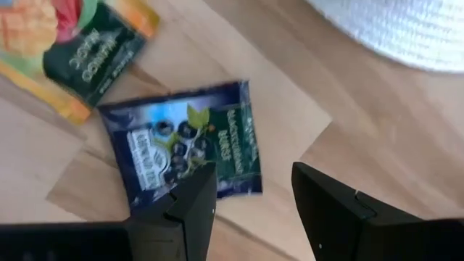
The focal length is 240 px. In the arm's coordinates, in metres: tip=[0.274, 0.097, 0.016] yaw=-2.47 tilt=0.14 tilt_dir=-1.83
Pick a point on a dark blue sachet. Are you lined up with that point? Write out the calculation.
Dark blue sachet: pixel (189, 148)
Where the gripper would land: (247, 148)
Gap right in the image ≈ -0.034 m
Gap up in the image ≈ 0.001 m
Image right, in the arm's axes = (cos(yaw), sin(yaw)) = (cos(-2.47), sin(-2.47)) = (-0.783, -0.622)
Image up, in the arm's axes = (-sin(yaw), cos(yaw)) = (0.622, -0.783)
Move = gap right × image right + gap up × image up = -0.034 × (-0.783, -0.622) + 0.001 × (0.622, -0.783) = (0.027, 0.020) m
Target = tip + move = (0.274, 0.097) + (0.027, 0.020) = (0.301, 0.117) m
Distance to move = √(0.027² + 0.020²) = 0.034 m
Lined up (within 0.02 m)? 0.034 ≥ 0.02, so no
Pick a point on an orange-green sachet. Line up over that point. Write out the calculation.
Orange-green sachet: pixel (79, 50)
Where the gripper would land: (247, 148)
Gap right in the image ≈ -0.082 m
Gap up in the image ≈ 0.054 m
Image right, in the arm's axes = (cos(yaw), sin(yaw)) = (cos(-2.47), sin(-2.47)) = (-0.783, -0.622)
Image up, in the arm's axes = (-sin(yaw), cos(yaw)) = (0.622, -0.783)
Move = gap right × image right + gap up × image up = -0.082 × (-0.783, -0.622) + 0.054 × (0.622, -0.783) = (0.098, 0.009) m
Target = tip + move = (0.274, 0.097) + (0.098, 0.009) = (0.372, 0.106) m
Distance to move = √(0.098² + 0.009²) = 0.098 m
Lined up to begin with (within 0.02 m)? 0.098 ≥ 0.02, so no
